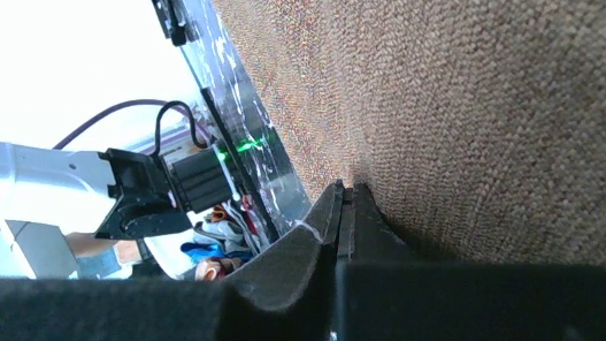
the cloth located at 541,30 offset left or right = 2.7 cm right
